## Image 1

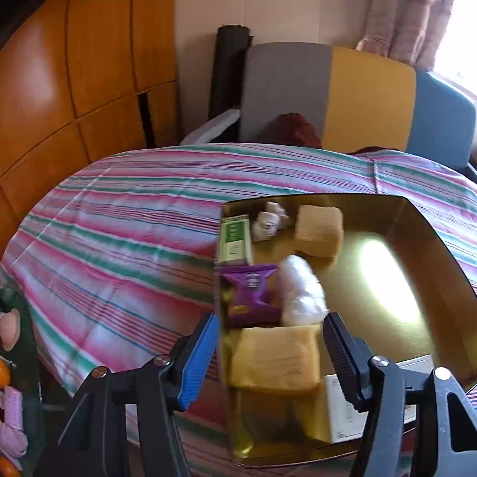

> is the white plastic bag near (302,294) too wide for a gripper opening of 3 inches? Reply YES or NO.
NO
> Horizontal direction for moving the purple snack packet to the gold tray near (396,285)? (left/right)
right
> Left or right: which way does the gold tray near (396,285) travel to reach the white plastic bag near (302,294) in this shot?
left
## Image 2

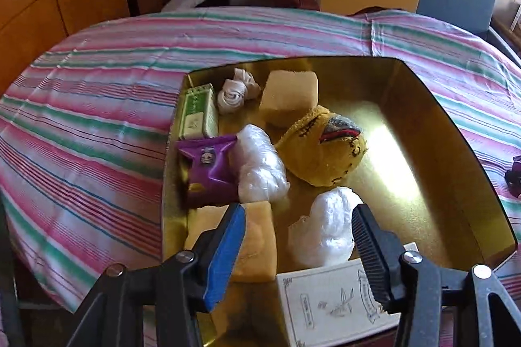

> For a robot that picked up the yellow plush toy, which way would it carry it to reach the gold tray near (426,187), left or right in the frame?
right
